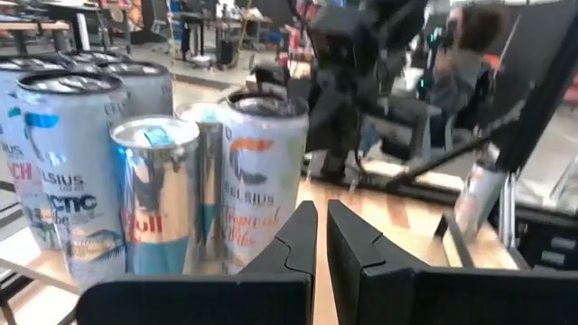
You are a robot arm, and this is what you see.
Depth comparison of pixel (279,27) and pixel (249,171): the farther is pixel (279,27).
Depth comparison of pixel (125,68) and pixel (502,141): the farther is pixel (502,141).
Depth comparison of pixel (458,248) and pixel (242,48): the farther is pixel (242,48).
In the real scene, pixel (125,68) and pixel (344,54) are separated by 7.1in, point to point.
